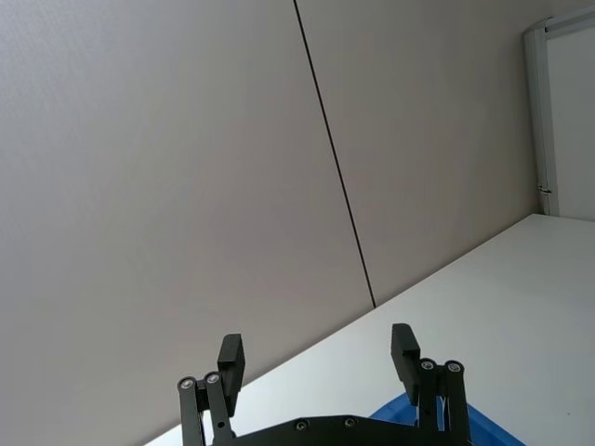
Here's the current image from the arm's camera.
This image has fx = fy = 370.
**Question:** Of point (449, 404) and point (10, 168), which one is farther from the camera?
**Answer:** Point (10, 168) is further away.

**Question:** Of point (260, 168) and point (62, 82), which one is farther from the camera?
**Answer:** Point (260, 168) is further away.

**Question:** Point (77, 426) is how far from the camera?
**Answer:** Maybe 429mm.

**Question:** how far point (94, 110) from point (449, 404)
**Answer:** ~423mm

